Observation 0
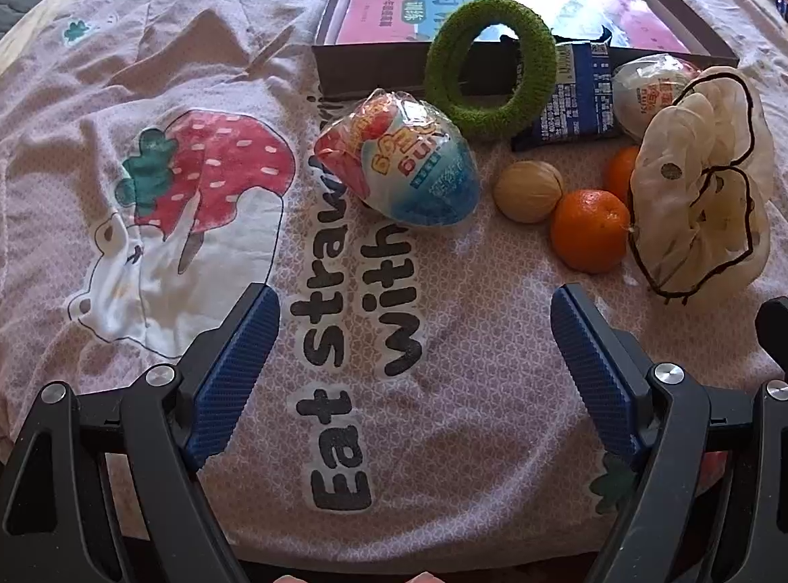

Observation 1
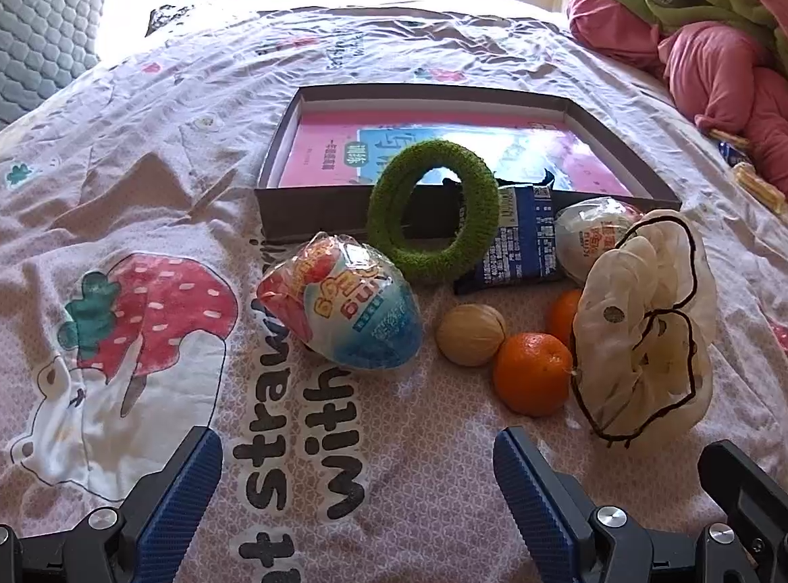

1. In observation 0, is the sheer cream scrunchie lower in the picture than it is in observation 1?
No.
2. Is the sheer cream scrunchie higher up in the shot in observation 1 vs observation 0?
No.
